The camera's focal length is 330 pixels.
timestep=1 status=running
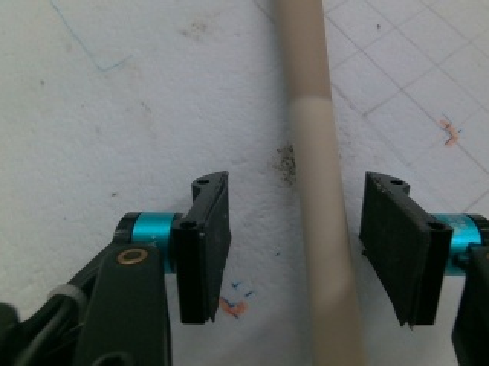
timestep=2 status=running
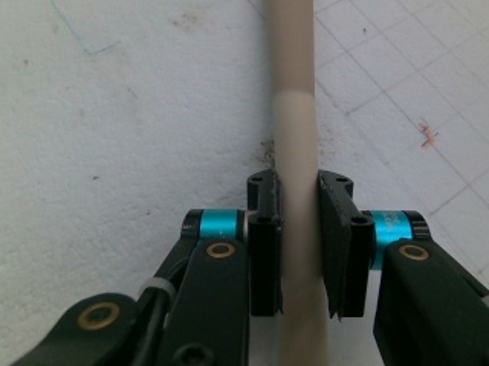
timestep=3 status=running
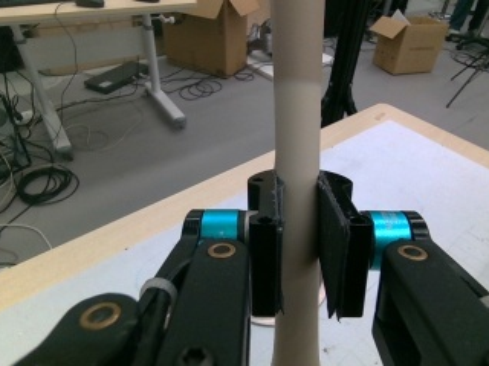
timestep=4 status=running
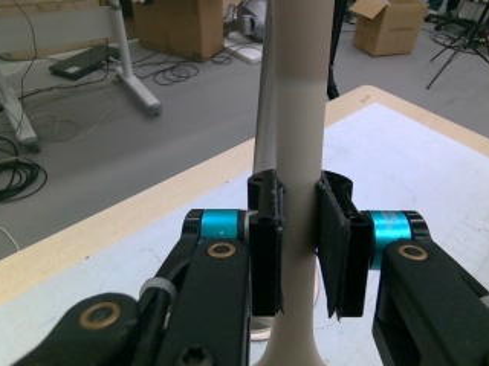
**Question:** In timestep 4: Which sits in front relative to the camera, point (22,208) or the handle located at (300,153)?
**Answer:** handle located at (300,153)

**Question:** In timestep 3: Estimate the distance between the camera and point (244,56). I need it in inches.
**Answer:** 96.2

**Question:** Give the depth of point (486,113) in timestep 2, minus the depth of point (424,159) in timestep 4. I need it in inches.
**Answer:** -16.1

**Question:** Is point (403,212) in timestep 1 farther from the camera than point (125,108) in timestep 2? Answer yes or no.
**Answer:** No

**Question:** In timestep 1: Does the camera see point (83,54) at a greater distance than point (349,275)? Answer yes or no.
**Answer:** Yes

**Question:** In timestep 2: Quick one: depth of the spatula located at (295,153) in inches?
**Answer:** 3.8

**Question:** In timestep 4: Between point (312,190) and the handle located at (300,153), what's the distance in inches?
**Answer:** 0.5

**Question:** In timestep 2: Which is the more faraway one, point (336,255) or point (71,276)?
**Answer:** point (71,276)

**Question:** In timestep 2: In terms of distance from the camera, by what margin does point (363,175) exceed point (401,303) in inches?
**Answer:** 2.3

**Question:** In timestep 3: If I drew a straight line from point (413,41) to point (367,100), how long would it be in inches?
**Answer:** 26.8

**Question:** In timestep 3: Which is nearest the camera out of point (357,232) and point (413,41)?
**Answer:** point (357,232)

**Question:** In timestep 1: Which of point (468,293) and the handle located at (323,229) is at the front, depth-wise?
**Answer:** point (468,293)

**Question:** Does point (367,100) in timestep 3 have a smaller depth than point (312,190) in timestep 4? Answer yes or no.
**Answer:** No

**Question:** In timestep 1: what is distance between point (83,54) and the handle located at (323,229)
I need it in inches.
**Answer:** 4.8

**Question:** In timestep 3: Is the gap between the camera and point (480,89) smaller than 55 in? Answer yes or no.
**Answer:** No

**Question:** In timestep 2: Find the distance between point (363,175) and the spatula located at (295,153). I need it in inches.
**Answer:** 1.4

